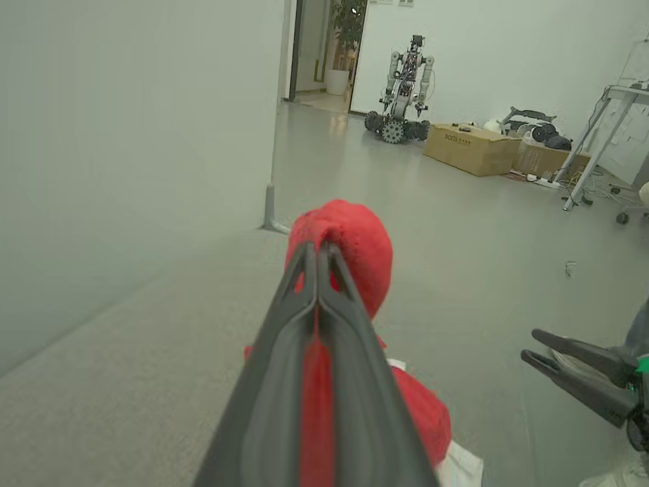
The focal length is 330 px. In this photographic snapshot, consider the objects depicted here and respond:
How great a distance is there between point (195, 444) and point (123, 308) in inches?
7.73

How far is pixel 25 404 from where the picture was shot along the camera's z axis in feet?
0.807

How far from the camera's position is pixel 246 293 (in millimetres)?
478

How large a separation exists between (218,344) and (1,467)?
0.200 m

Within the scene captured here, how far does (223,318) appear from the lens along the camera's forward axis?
415mm

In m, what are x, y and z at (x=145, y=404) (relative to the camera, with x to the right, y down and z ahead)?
(-0.156, 0.140, 0.280)

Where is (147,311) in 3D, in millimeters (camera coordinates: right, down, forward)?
(-212, 82, 387)

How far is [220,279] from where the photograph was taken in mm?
493

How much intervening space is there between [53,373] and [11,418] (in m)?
0.049

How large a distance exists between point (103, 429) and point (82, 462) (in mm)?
28

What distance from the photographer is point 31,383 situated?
10.31 inches

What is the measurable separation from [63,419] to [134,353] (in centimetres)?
8.5

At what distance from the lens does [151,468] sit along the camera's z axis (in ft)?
0.762

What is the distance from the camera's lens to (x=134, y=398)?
11.09 inches

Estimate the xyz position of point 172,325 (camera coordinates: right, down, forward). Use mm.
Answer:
(-178, 96, 380)

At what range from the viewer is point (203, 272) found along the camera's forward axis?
1.635 ft

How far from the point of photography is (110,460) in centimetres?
22.8

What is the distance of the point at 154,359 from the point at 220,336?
0.254 ft
